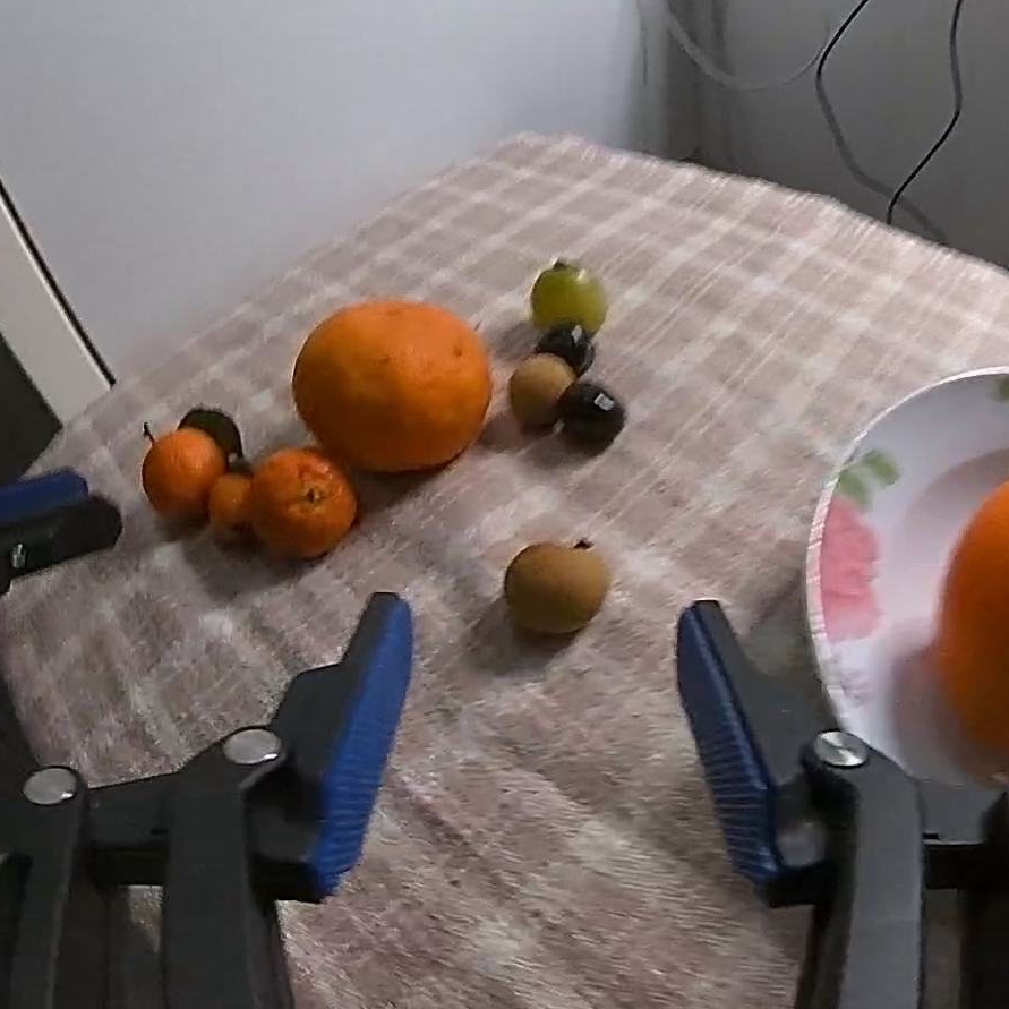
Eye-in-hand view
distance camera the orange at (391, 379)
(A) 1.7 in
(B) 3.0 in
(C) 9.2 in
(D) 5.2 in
(C) 9.2 in
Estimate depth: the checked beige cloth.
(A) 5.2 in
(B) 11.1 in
(A) 5.2 in
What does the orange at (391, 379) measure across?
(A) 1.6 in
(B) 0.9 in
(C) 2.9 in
(C) 2.9 in
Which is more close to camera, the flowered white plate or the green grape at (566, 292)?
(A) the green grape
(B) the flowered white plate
(B) the flowered white plate
